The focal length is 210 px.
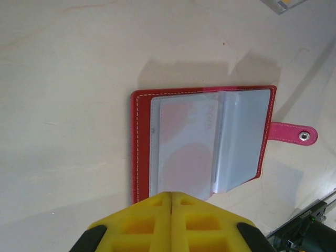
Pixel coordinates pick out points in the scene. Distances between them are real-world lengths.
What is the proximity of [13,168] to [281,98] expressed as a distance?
247 mm

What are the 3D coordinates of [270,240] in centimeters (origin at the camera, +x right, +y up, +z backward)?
(16.6, -18.6, -33.2)

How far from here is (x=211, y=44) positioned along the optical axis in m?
0.152

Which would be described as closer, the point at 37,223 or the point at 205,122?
the point at 37,223

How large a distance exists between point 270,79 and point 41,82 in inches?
7.83

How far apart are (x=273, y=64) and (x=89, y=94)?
17.9cm

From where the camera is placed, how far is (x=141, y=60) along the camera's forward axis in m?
0.124

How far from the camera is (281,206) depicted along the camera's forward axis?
0.315 meters

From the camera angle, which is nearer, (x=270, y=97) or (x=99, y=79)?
(x=99, y=79)

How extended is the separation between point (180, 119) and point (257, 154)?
0.113 m

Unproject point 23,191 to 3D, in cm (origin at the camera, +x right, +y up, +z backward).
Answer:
(-7.5, -3.4, -10.6)

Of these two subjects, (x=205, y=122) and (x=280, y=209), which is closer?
(x=205, y=122)

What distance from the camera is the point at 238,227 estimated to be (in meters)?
0.061

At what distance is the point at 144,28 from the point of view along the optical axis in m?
0.120

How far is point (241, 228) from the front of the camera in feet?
0.200

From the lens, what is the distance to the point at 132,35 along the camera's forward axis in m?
0.117

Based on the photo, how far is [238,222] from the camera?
0.211 feet

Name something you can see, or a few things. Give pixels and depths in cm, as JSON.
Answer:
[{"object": "card holder", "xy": [202, 142], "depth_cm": 16.2}]
